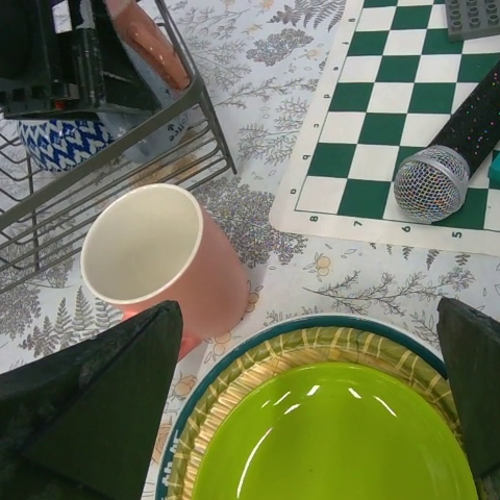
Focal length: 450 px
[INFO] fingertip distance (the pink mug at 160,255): 202 mm.
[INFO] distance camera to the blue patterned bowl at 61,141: 421 mm.
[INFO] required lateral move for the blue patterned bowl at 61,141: Left.
